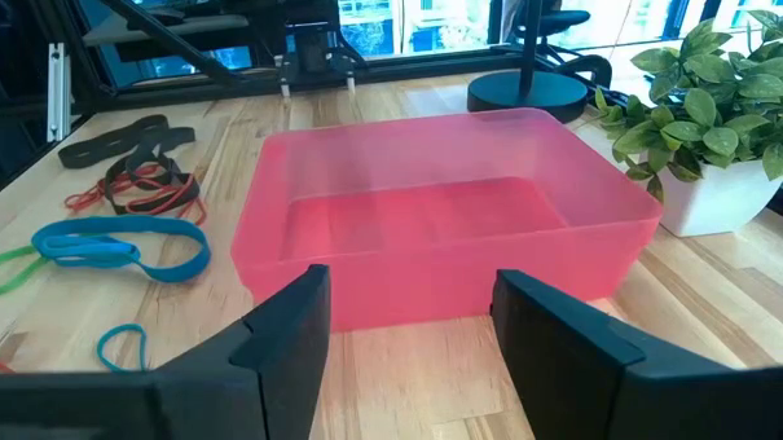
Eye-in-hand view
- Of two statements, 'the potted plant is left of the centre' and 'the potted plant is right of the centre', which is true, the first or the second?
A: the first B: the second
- B
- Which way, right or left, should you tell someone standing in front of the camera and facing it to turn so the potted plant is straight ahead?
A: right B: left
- B
